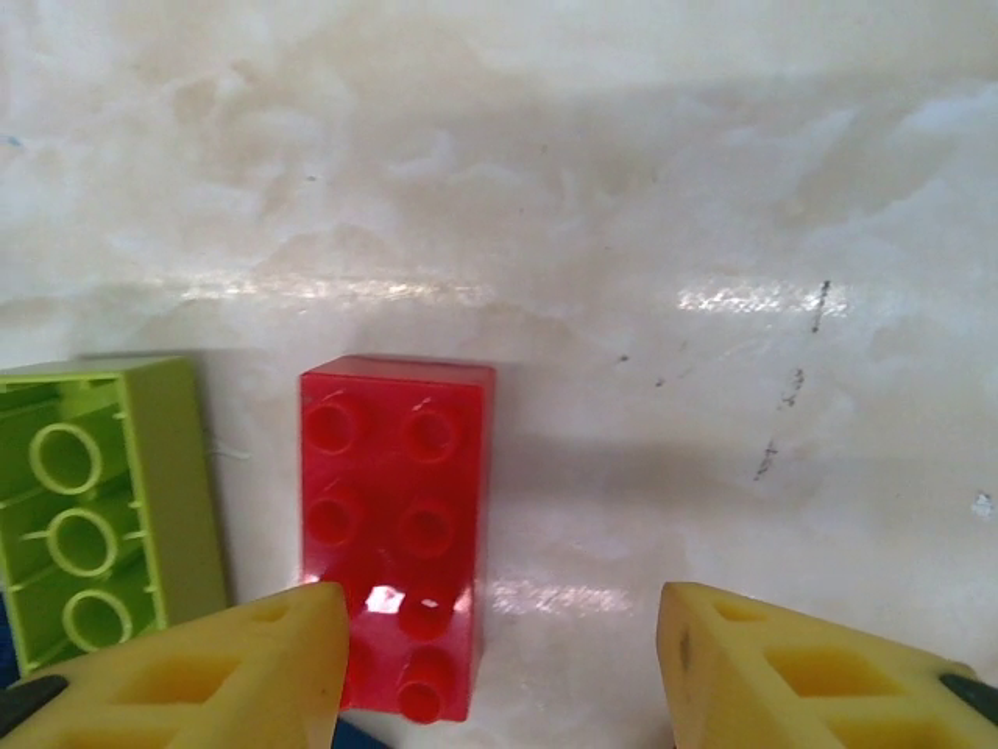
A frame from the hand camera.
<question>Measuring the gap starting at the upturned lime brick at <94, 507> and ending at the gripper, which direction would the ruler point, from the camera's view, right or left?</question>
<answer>right</answer>
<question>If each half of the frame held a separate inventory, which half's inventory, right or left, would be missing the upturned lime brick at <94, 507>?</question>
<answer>right</answer>
